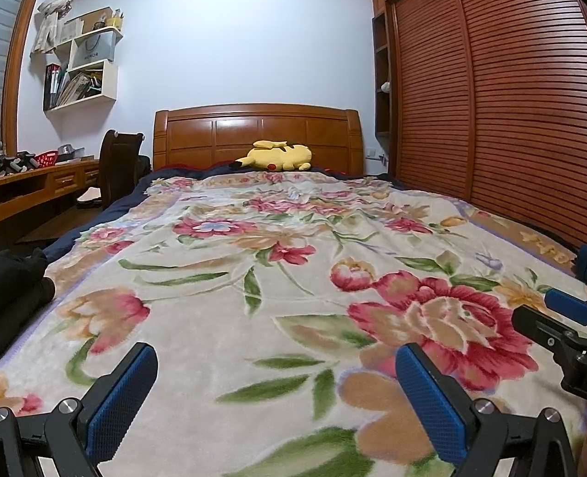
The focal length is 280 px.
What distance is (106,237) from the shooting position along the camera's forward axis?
605mm

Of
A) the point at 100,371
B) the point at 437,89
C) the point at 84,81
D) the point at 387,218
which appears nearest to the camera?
the point at 100,371

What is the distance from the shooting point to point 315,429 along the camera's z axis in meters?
0.165

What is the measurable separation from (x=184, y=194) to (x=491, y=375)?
122.8cm

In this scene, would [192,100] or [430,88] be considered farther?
[192,100]

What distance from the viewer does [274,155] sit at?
1610 mm

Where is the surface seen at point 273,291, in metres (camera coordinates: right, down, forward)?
(-0.026, 0.070, 0.371)

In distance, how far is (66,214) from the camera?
1.176 metres

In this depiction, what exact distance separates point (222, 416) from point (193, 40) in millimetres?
2157

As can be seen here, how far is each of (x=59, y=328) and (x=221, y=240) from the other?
36.6cm

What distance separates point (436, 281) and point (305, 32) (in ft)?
6.677

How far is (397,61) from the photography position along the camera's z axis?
1.442 meters

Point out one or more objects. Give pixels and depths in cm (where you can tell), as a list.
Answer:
- slatted wardrobe (512, 110)
- wooden headboard (257, 135): 175.1 cm
- floral blanket (259, 257): 48.8 cm
- yellow plush toy (275, 156): 160.3 cm

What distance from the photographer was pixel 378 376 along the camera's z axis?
0.719 feet

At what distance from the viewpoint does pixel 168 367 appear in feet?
0.710

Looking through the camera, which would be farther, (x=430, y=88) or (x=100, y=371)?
(x=430, y=88)

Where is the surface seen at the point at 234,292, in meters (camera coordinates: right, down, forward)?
(-0.076, 0.070, 0.362)

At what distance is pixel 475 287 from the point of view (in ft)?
1.265
